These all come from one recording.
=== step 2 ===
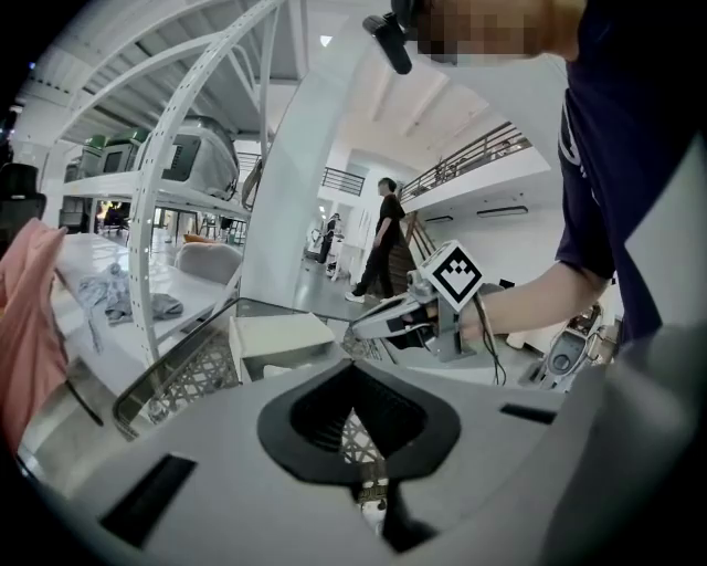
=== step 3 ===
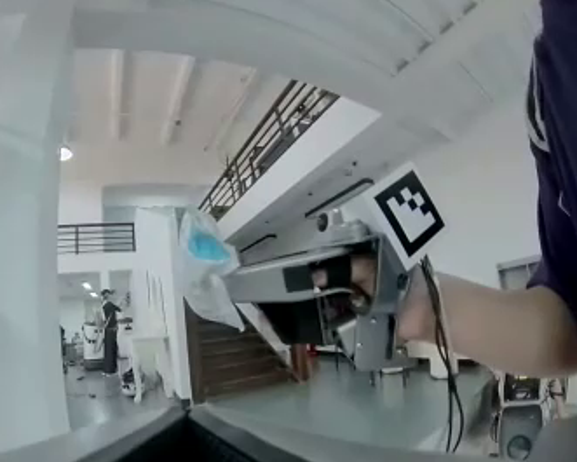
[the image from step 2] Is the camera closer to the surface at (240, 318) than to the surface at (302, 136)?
Yes.
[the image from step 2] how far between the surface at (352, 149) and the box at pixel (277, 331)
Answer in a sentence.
The distance of the surface at (352, 149) from the box at pixel (277, 331) is about 6.67 m.
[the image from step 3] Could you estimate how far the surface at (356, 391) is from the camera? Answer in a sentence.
From where the picture was taken, the surface at (356, 391) is about 2.65 m away.
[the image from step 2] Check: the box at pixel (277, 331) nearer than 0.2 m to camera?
No.
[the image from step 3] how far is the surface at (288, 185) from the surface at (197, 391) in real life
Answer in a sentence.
distance from the surface at (197, 391) to the surface at (288, 185) is roughly 2.65 m
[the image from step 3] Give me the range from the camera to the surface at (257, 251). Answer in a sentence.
Looking through the camera, the surface at (257, 251) is about 5.44 m away.
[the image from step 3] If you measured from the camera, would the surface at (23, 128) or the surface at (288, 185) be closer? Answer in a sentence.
Measured from the camera, the closer of the surface at (23, 128) and the surface at (288, 185) is the surface at (23, 128).
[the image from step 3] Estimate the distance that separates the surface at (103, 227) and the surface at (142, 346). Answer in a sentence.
Measured in 3D, the distance from the surface at (103, 227) to the surface at (142, 346) is 4.02 m.
